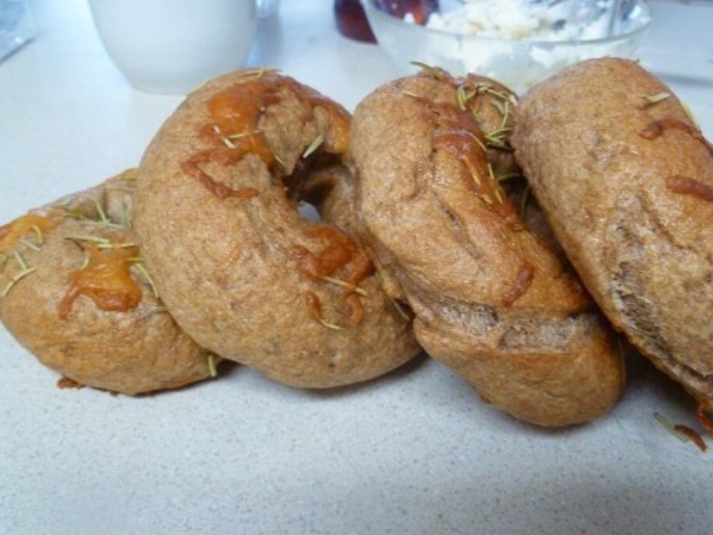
Quick one: depth of the bagel at pixel column 475, row 249 (centimeters)?

around 28.1 cm

How long is the bagel at pixel column 475, row 249 physically (centimeters)?

around 10.5 cm

